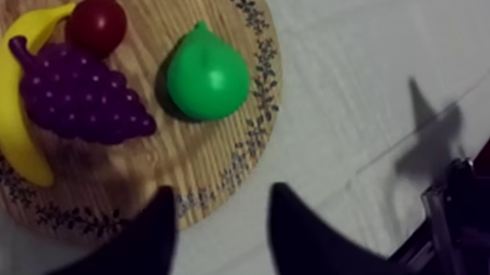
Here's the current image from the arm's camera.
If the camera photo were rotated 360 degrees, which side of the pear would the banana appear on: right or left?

left

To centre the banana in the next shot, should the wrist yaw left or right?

left

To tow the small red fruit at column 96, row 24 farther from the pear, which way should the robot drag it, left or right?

left

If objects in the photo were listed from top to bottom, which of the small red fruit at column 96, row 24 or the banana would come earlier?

the small red fruit

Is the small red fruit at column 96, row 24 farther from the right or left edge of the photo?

right

